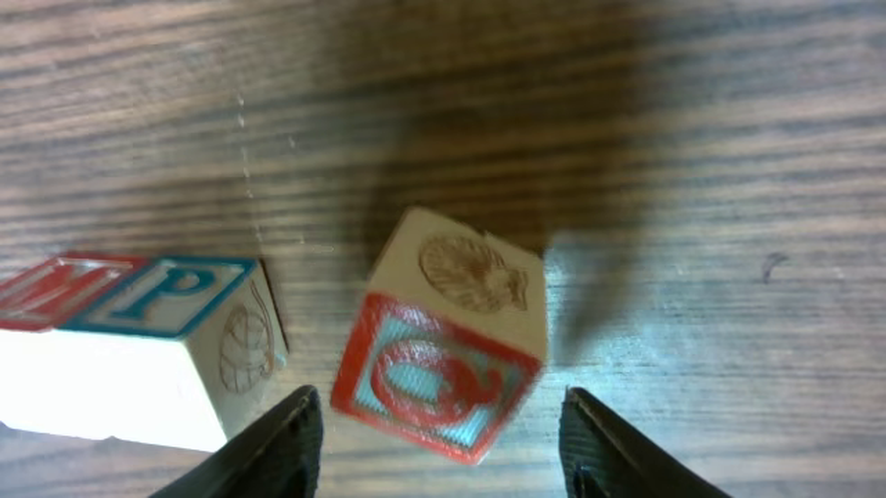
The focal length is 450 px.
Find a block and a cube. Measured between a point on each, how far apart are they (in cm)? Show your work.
Block: at (445, 354), depth ≈ 7.2 cm
Cube: at (143, 346), depth ≈ 8.3 cm
Offset across the image ≈ 5.6 cm
Depth offset = 8.3 − 7.2 = 1.1 cm
Distance = √(offset across the image² + depth offset²) = √(5.6² + 1.1²) = 5.7 cm
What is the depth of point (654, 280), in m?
0.090
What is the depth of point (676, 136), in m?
0.076
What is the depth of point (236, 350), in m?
0.097
